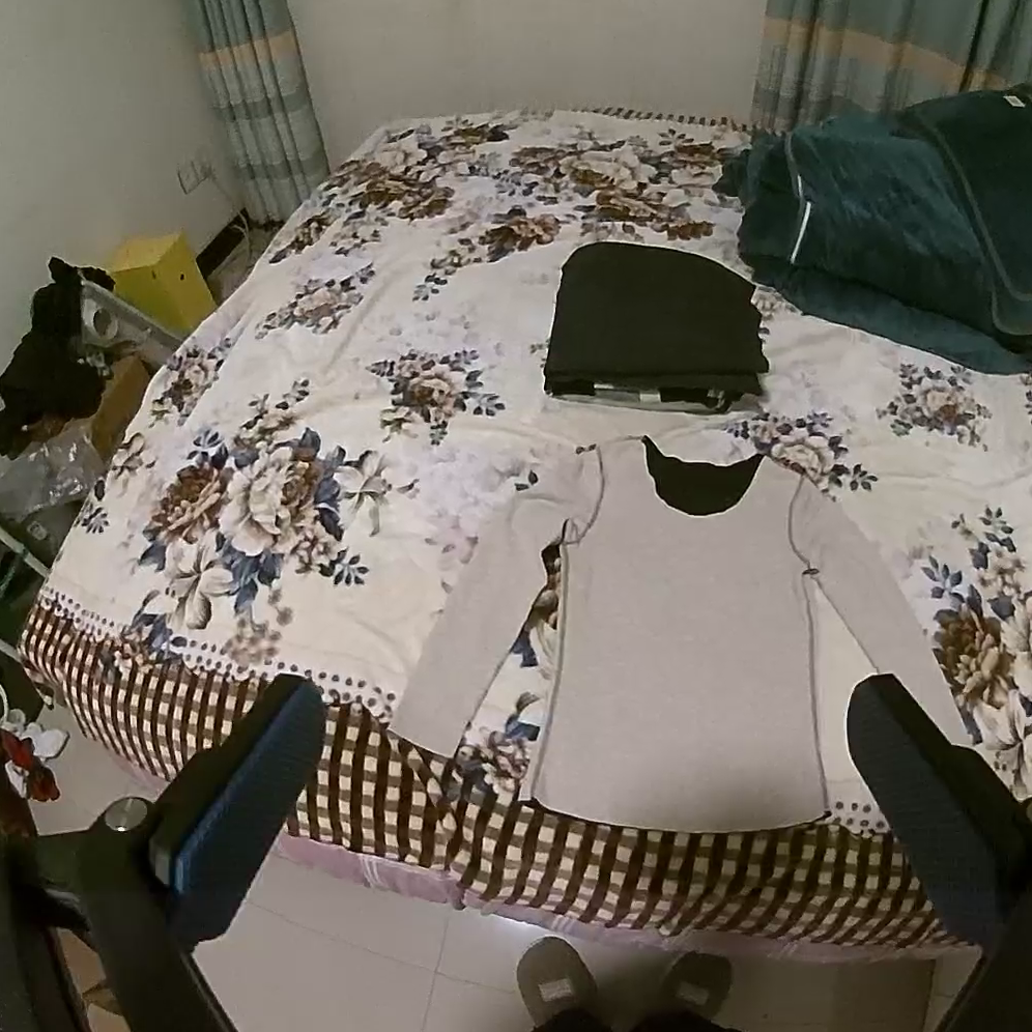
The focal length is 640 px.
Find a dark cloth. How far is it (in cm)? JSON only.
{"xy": [650, 320], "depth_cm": 83.1}
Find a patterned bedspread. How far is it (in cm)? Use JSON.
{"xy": [293, 503], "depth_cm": 81.4}
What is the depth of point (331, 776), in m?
0.61
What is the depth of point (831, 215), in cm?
94.1
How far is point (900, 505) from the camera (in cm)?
80.7
